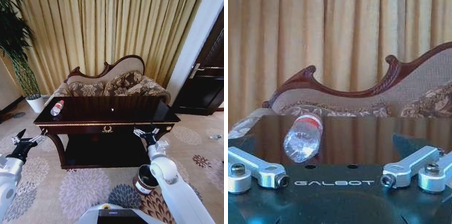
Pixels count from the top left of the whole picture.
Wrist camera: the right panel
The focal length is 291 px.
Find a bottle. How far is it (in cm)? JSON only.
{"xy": [302, 138], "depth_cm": 52.1}
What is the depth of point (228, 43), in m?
2.58
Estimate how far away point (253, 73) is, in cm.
259.9
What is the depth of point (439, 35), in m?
2.55
